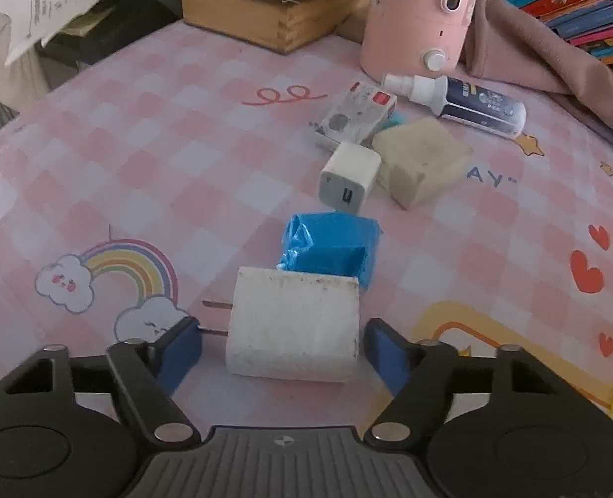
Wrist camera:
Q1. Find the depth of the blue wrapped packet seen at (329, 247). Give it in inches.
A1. Somewhere near 6.4 in.

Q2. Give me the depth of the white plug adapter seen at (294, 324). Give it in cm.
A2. The depth is 12.6 cm.

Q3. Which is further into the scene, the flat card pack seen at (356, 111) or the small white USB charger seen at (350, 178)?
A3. The flat card pack is further away.

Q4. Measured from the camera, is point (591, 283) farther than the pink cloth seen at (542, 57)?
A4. no

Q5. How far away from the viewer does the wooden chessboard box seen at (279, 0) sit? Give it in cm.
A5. Maybe 27.0 cm.

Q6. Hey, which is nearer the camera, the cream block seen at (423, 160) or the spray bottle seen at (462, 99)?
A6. The cream block is closer.

